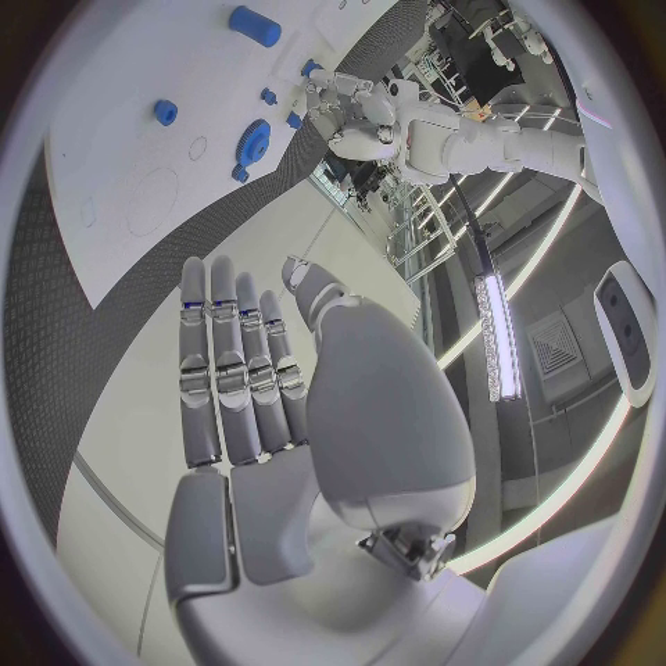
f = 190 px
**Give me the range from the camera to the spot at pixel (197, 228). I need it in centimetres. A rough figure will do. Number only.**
25

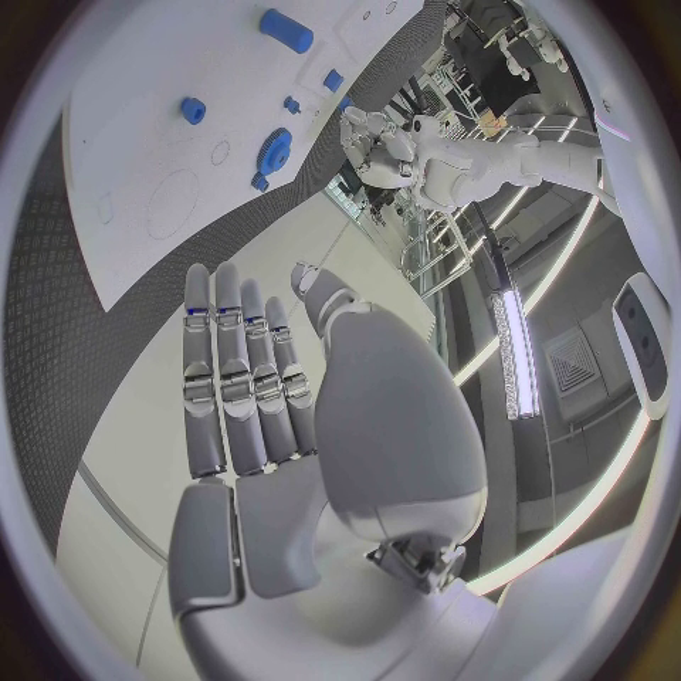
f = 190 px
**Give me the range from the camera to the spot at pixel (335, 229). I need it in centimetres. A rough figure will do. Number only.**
143

